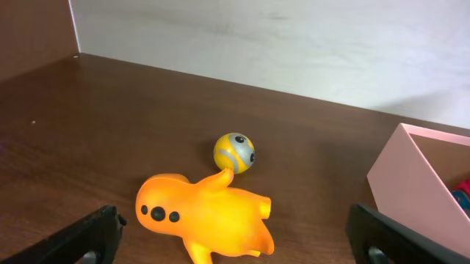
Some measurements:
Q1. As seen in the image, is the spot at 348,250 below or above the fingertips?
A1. In the image, the spot at 348,250 is below the fingertips.

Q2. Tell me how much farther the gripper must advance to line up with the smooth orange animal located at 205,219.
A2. Still 86 mm.

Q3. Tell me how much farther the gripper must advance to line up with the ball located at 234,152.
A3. Still 193 mm.

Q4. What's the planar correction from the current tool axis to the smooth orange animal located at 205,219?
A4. I'd say 26 mm left and 91 mm down.

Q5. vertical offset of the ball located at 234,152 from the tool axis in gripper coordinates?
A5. It's 86 mm down.

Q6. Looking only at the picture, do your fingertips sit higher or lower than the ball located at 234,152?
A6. The fingertips are lower in the picture.

